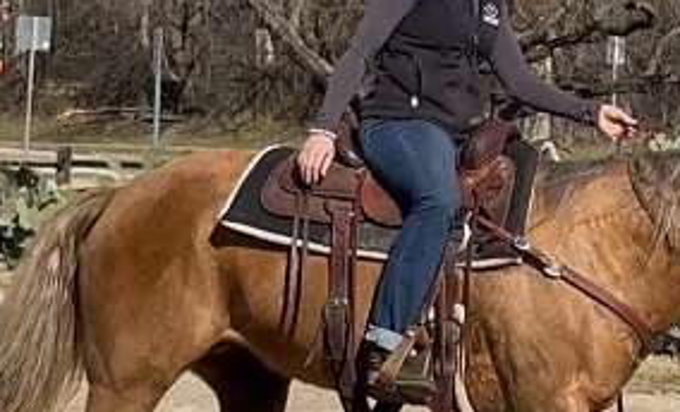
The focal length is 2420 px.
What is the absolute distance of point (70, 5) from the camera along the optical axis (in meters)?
35.9

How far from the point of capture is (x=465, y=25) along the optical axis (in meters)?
8.17

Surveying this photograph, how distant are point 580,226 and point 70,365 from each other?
1.99 m

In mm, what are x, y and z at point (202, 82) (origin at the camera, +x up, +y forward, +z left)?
(2091, 41359, 2333)

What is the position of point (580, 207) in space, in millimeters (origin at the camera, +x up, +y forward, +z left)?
(-3, 8113, -809)

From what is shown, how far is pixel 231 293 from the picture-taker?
8.39m

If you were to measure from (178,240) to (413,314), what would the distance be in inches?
40.6

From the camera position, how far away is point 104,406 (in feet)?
28.0

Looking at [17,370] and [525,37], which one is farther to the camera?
[525,37]

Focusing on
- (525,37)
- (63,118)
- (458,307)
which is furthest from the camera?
(63,118)

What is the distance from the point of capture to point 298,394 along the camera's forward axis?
17102 millimetres

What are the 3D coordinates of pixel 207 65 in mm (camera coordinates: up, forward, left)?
(2260, 39350, 2142)

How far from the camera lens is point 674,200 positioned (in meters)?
7.95

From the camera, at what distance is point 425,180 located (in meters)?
7.89

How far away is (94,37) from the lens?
188 feet

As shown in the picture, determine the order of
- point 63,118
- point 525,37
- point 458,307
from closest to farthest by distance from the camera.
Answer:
point 458,307
point 525,37
point 63,118

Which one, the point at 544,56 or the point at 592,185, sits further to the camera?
the point at 544,56

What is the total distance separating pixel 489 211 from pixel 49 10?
26.7 metres

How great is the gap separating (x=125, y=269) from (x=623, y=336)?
181 cm

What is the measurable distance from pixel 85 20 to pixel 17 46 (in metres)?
2.95

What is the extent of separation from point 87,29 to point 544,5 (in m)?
31.0

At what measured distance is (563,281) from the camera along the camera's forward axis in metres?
7.88
